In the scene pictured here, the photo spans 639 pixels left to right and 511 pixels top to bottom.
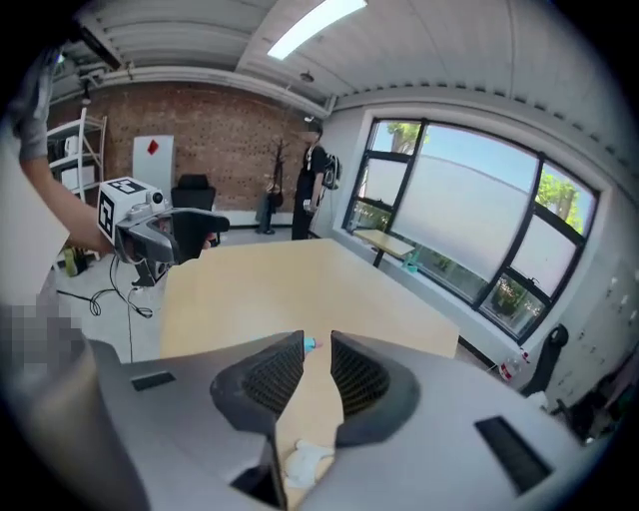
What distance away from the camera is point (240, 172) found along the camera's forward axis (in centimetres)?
226.6

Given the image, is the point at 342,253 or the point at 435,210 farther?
the point at 435,210

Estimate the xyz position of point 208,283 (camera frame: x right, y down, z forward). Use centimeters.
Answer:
(-40.7, 9.5, 47.6)

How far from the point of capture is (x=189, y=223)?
19.7cm

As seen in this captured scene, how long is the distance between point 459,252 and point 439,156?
1.386 metres

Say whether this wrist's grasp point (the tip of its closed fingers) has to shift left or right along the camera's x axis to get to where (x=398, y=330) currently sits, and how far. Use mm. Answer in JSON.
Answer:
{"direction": "right", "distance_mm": 305}

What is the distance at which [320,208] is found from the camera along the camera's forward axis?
3.076 metres

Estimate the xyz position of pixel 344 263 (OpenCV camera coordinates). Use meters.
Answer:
(0.146, 0.034, 0.856)

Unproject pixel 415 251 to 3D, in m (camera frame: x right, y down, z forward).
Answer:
(1.523, -0.111, 2.149)

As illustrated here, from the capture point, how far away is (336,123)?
232.5 centimetres

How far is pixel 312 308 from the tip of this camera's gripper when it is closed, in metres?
0.425

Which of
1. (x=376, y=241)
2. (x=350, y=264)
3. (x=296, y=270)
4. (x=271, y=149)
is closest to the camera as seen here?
(x=296, y=270)

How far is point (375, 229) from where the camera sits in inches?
101.62

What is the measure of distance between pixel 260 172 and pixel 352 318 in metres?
2.938

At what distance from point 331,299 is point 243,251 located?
50.3cm

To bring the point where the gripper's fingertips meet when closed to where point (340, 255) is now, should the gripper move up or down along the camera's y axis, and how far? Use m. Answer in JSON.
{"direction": "up", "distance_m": 0.072}

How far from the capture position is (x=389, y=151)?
6.779ft

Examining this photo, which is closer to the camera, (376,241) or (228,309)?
(228,309)

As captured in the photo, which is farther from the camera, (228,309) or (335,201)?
(335,201)

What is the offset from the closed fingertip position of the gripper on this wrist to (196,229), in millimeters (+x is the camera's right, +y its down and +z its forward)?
(-194, -100, 98)

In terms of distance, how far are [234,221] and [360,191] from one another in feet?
8.047

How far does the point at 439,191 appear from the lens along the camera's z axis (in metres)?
1.697

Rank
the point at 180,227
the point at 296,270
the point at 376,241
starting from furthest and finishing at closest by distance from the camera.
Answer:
the point at 376,241, the point at 296,270, the point at 180,227

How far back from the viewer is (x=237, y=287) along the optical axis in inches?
19.84

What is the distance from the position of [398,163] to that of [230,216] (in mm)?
3050

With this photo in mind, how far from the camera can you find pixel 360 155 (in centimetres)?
235.2

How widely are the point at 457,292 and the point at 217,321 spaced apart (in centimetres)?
262.6
